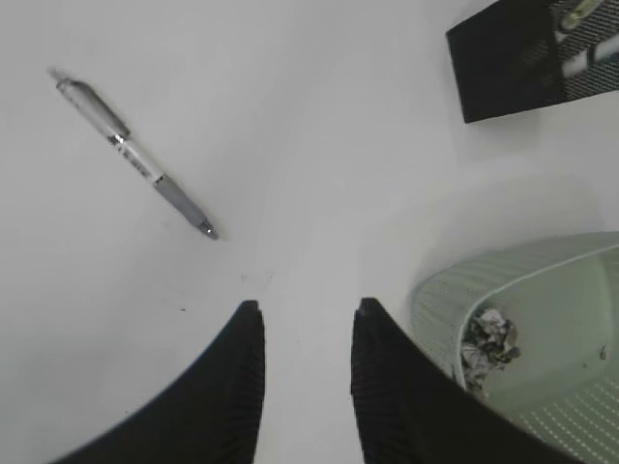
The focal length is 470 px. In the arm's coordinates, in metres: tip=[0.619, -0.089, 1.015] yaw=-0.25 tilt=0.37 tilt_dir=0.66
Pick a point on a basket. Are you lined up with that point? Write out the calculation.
Basket: pixel (543, 318)
Where the gripper would land: (227, 207)
Error right in the picture ≈ 0.253 m
Error up in the picture ≈ -0.096 m
Picture right, in the arm's axes = (cos(yaw), sin(yaw)) = (cos(-0.25), sin(-0.25)) = (0.969, -0.247)
Picture up, in the arm's axes = (-sin(yaw), cos(yaw)) = (0.247, 0.969)
Move = error right · picture right + error up · picture up = 0.253 · (0.969, -0.247) + (-0.096) · (0.247, 0.969) = (0.221, -0.156) m
Goal = tip + move = (0.619, -0.089) + (0.221, -0.156) = (0.840, -0.245) m
Distance to move = √(0.221² + (-0.156)²) = 0.271 m
Lined up (within 0.02 m)? 0.271 ≥ 0.02, so no
